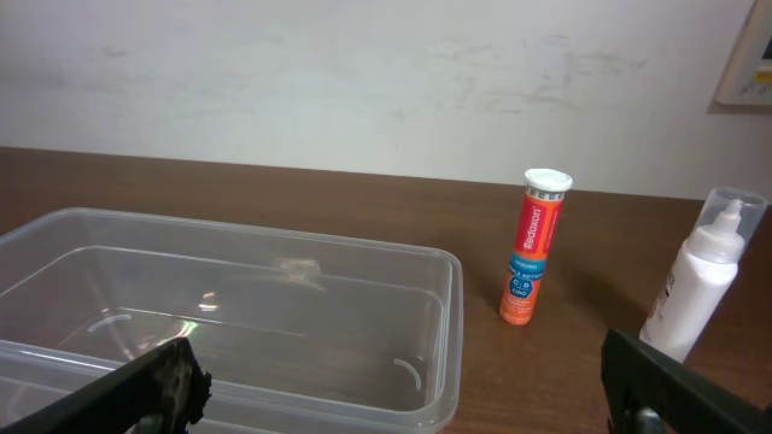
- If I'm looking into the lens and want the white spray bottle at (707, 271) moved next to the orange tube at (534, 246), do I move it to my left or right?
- Right
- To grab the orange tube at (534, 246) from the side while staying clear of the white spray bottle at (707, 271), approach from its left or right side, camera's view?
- Left
